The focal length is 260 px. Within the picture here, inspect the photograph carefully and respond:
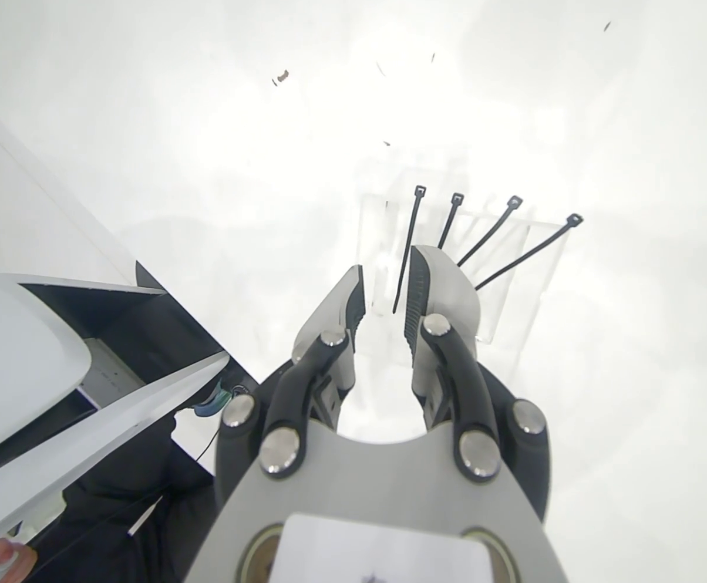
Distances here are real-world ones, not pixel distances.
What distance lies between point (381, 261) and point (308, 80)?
0.389ft

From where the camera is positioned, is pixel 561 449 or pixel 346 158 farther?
pixel 561 449

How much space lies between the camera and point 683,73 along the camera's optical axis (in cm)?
9.1

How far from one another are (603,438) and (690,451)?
0.048 metres

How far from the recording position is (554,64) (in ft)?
0.347

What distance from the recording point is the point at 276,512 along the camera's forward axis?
0.054 metres

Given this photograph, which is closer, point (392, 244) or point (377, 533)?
point (377, 533)

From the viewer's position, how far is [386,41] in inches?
4.97

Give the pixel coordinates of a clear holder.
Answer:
(512,305)

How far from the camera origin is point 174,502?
77.8 centimetres

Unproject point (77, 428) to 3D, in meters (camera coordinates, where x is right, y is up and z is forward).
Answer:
(-0.254, -0.125, 0.290)

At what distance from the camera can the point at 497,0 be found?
0.104m

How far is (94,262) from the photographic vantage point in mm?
1417

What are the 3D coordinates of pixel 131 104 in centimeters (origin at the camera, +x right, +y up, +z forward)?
(-15.9, 13.7, 19.6)

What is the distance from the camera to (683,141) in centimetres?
9.9

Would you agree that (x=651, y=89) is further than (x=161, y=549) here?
No

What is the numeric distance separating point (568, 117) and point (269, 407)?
0.177 meters

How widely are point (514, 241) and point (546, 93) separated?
75mm
